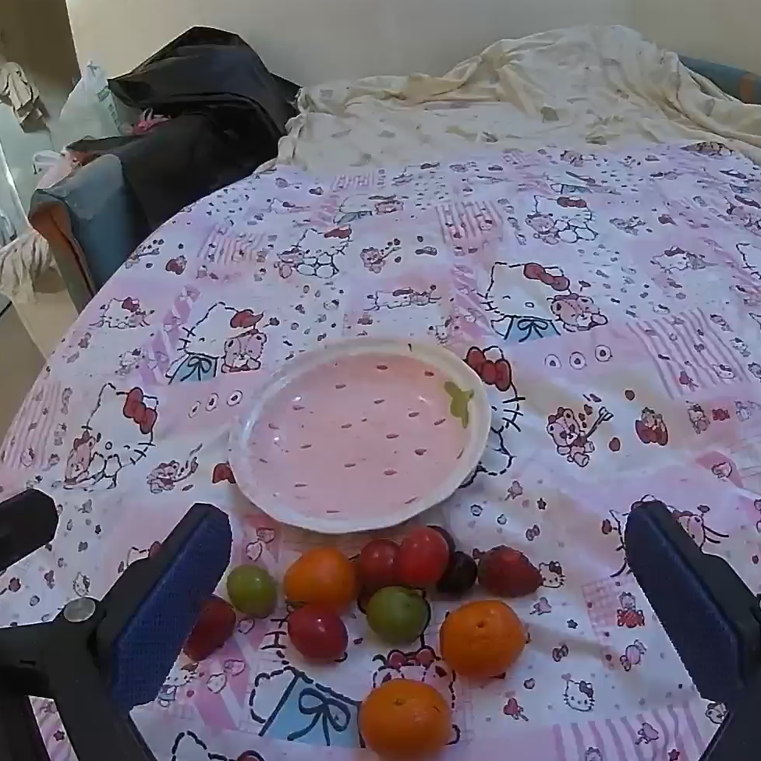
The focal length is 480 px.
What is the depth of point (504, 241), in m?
0.561
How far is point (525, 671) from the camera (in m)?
0.212
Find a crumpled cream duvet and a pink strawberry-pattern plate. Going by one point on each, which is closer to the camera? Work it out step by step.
Crumpled cream duvet: at (566, 85), depth ≈ 121.4 cm
Pink strawberry-pattern plate: at (262, 476), depth ≈ 33.3 cm
Depths: 33.3 < 121.4
Closer to the camera: pink strawberry-pattern plate
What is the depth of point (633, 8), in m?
1.261
